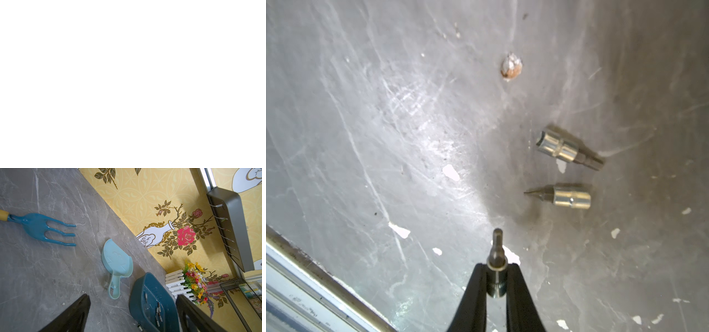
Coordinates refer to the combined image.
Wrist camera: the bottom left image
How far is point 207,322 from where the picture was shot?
60 mm

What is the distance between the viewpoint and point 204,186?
0.386m

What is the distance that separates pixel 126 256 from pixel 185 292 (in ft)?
1.498

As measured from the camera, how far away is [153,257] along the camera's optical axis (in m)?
0.637

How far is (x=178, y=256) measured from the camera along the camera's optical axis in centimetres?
65.1

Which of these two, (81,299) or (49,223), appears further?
(49,223)

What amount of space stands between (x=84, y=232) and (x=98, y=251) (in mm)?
73

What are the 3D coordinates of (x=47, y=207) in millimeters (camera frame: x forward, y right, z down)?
(245, -226, -100)

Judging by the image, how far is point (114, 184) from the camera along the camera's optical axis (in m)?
0.449

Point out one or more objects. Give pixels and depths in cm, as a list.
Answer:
- blue garden fork (37, 227): 20.0 cm

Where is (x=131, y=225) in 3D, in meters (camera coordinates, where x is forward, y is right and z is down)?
(0.563, -0.005, -0.128)

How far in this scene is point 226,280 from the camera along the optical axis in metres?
0.714

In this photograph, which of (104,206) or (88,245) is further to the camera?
(104,206)

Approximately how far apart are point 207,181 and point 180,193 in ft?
0.320

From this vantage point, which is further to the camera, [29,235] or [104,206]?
[104,206]

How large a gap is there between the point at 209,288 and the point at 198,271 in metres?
0.350

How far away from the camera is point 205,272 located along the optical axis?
70.1 centimetres

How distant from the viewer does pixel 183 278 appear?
541 millimetres
